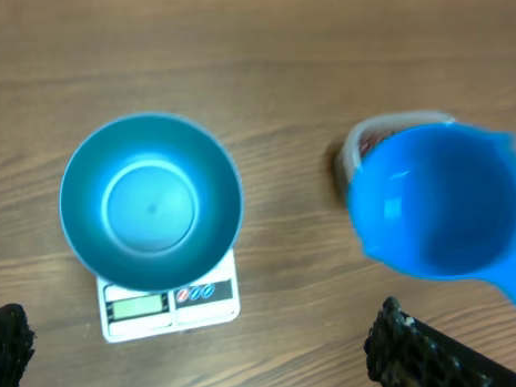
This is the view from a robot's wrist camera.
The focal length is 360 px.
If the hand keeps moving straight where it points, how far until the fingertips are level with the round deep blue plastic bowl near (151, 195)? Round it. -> roughly 29 centimetres
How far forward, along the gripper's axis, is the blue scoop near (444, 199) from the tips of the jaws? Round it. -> roughly 13 centimetres
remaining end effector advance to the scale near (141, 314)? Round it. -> roughly 23 centimetres
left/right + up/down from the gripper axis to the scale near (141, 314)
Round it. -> left 7 centimetres / down 22 centimetres
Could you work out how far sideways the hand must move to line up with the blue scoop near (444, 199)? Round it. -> right 15 centimetres
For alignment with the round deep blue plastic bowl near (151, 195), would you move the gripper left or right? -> left
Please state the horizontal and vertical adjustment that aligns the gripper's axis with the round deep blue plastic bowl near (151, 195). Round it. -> left 6 centimetres / down 10 centimetres
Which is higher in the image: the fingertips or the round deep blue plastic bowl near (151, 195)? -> the round deep blue plastic bowl near (151, 195)
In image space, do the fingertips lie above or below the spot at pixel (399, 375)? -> above
